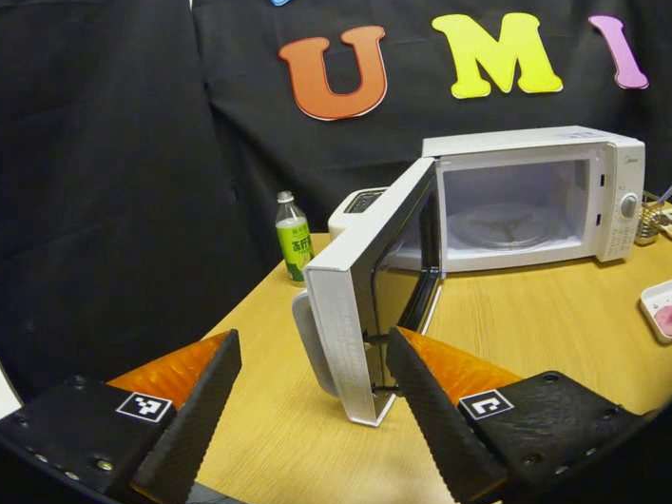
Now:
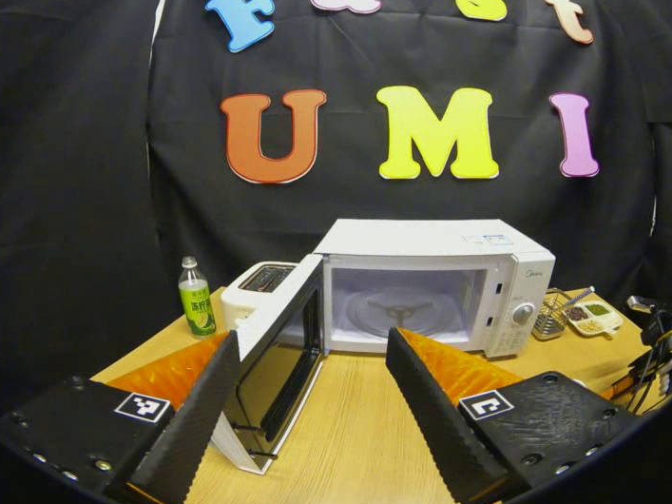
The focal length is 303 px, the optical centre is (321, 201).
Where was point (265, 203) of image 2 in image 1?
[342, 139]
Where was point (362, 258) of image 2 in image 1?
[471, 156]
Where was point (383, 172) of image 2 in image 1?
[456, 93]
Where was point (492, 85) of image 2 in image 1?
[535, 9]
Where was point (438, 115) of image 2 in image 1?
[495, 37]
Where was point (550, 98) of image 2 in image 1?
[589, 19]
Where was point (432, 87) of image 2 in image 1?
[481, 14]
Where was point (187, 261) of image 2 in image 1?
[283, 196]
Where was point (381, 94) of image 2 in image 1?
[436, 23]
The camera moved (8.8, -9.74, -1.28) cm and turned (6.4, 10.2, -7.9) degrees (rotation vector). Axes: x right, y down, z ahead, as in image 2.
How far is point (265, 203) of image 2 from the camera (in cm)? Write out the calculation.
Same point in image 1: (342, 139)
Lens distortion: too large to triangulate
Depth ≈ 80.6 cm
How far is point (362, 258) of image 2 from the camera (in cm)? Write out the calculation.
Same point in image 1: (471, 156)
Lens distortion: too large to triangulate
Depth ≈ 43.1 cm
